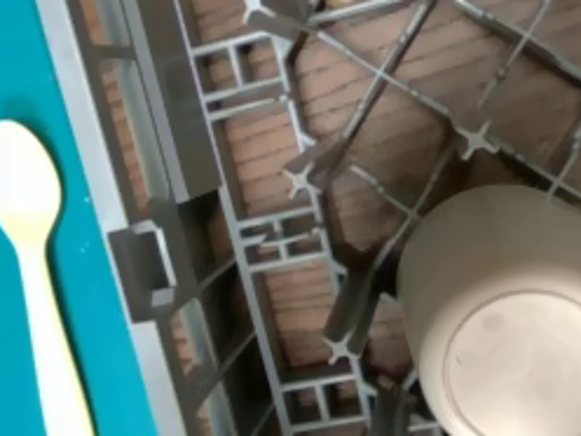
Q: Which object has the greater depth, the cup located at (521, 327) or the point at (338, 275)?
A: point at (338, 275)
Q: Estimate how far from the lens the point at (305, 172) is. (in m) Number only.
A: 0.235
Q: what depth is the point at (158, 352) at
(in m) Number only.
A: 0.235
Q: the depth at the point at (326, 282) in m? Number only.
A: 0.318
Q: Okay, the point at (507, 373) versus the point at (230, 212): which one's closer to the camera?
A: point at (507, 373)
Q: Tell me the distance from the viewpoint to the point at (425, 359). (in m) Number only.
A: 0.203
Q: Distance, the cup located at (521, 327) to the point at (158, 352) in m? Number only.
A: 0.109
